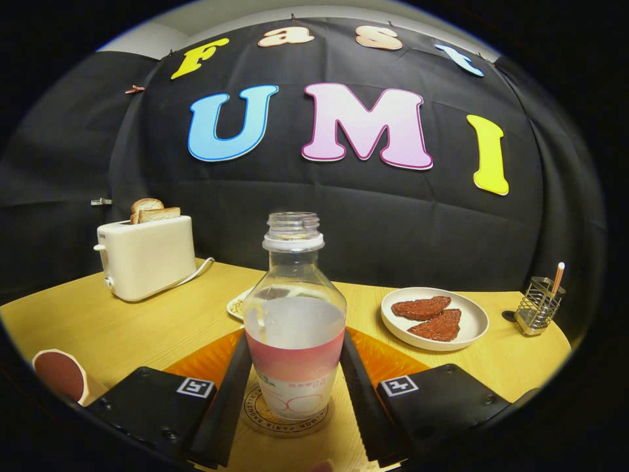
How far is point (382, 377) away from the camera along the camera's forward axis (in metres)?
0.075

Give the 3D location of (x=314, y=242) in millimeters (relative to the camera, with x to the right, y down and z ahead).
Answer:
(0, 4, 106)

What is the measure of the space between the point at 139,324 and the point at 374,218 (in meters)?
0.548

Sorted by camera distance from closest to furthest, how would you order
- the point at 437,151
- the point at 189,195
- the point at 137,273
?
the point at 137,273 < the point at 437,151 < the point at 189,195

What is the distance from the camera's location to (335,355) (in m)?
0.106

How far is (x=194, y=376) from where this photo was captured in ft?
0.225

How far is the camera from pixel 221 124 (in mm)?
545

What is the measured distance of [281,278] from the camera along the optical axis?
0.106 meters

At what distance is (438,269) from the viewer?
19.74 inches

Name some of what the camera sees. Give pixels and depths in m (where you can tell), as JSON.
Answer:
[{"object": "wire holder", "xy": [537, 305]}, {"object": "small dish", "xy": [236, 305]}, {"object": "white plate", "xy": [436, 316], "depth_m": 0.295}, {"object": "cup", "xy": [62, 375]}, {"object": "cream toaster", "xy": [146, 257], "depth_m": 0.309}, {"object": "wooden table", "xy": [97, 328]}]

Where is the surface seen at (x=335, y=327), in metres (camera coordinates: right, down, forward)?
(0.012, 0.055, 0.103)

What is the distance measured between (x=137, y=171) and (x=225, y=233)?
1.923 feet

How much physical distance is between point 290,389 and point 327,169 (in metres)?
0.511

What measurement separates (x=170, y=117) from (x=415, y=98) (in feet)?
2.874

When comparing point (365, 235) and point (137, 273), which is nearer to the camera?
point (137, 273)

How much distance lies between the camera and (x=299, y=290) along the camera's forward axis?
0.103 m

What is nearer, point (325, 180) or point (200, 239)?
point (325, 180)

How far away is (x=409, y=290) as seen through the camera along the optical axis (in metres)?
0.385
